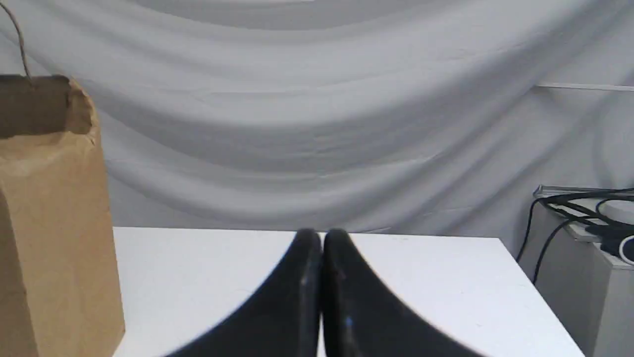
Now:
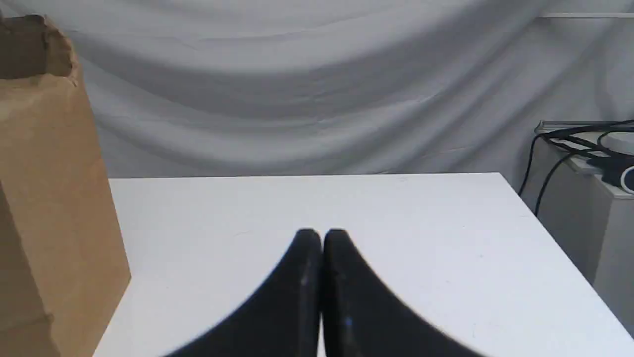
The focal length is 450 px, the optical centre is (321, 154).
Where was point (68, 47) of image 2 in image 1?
[89, 106]
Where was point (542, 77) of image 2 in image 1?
[540, 142]
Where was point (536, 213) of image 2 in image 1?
[534, 281]
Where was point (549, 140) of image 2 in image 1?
[547, 205]
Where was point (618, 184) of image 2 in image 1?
[617, 254]
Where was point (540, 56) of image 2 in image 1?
[538, 122]
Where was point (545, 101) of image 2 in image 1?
[543, 167]
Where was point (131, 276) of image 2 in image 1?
[124, 330]
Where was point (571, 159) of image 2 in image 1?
[570, 226]
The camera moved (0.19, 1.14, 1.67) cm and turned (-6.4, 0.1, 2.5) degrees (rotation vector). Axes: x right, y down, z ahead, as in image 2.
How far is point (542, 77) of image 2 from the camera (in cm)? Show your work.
Match in image 1: (540, 142)
Lens distortion: small
Corrected for the turn = (540, 142) rotated by (6.4, -0.1, -2.5) degrees = (539, 82)
Shift in y = 82 - 77 = 5 px, too small to triangulate
Depth: about 124.5 cm
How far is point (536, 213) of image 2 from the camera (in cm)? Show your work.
Match in image 1: (534, 281)
Lens distortion: small
Corrected for the turn = (534, 281) rotated by (6.4, -0.1, -2.5) degrees = (532, 219)
Shift in y = 219 - 213 = 6 px, too small to triangulate
Depth: about 124.4 cm
